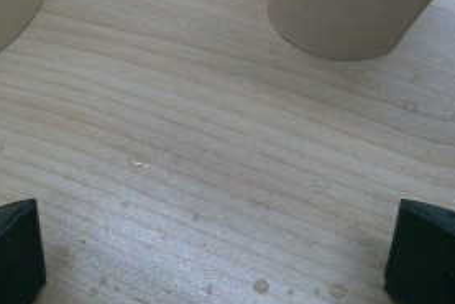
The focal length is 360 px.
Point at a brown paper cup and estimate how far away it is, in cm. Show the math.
Pixel: (342, 25)
Endpoints: (275, 26), (409, 26)
Apparent size = 409 - 275 = 134 px
Actual size ≈ 4.6 cm
Depth = focal length * actual size / apparent size = 360 * 4.6 / 134 = 12.4 cm
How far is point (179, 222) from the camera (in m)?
0.105
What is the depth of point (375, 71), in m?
0.131
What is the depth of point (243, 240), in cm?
10.3
